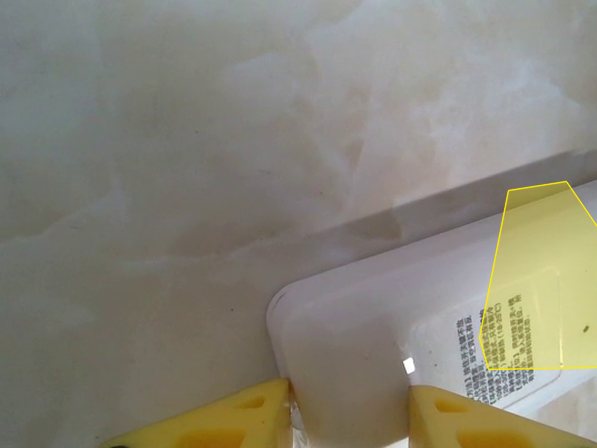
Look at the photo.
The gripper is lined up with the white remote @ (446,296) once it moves 2 centimeters right and 2 centimeters up.
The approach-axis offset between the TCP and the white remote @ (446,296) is 1 centimeter.
